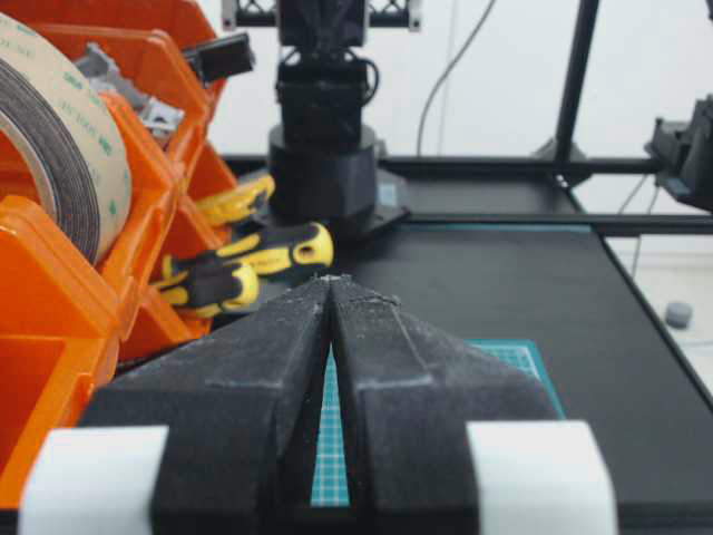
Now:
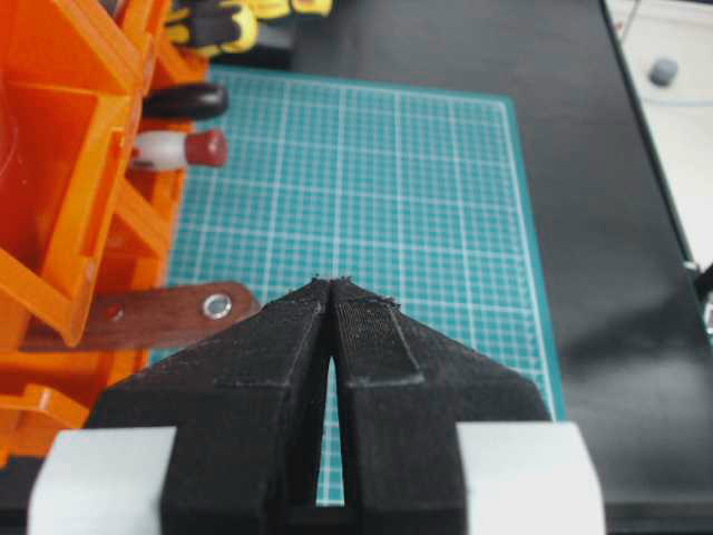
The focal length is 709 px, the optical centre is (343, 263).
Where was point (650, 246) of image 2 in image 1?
out of view
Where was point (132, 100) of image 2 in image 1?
[105, 343]
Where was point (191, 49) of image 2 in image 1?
[190, 310]
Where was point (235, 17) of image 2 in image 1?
[235, 273]
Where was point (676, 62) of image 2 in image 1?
[688, 304]
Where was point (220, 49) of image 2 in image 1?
[220, 308]
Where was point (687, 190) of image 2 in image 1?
out of view
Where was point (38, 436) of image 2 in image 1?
out of view
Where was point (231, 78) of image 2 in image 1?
hidden
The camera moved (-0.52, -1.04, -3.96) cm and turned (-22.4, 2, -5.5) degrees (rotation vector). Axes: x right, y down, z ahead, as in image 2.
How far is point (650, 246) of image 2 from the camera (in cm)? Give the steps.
In image 1: out of view, so can't triangulate
Depth ≈ 60.9 cm
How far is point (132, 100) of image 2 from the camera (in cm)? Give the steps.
In image 1: (105, 343)
Lens distortion: small
Corrected for the turn = (105, 343) rotated by (22.4, -2, 5.5) degrees = (74, 33)
Parallax in y = 33 − 100 = -67 px
Pixels from centre = 33 − 263 = -230 px
Depth = (focal length × move down − pixels from centre × move ahead) / parallax = (709 × (-1.04) − (-230) × (-3.96)) / (-67) = (-737.36 − 910.8) / (-67) = -1648.16 / (-67) = 24.6 cm
